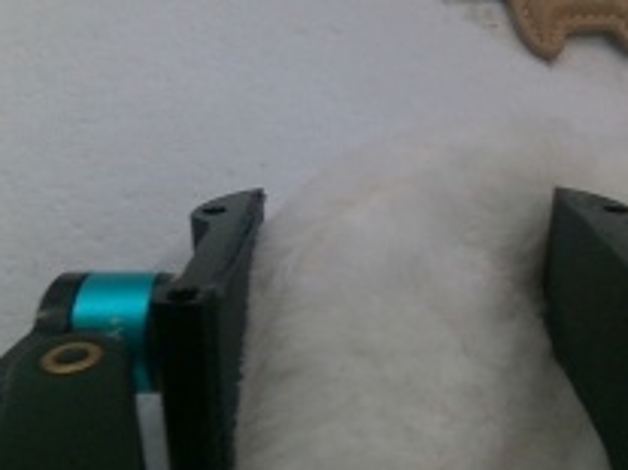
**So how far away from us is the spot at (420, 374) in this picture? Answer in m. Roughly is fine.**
Around 0.09 metres

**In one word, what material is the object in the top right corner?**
Leather

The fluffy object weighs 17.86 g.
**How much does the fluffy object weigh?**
The fluffy object weighs 17.86 g.

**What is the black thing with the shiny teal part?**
a robot gripper

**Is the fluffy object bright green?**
No, the fluffy object is white.

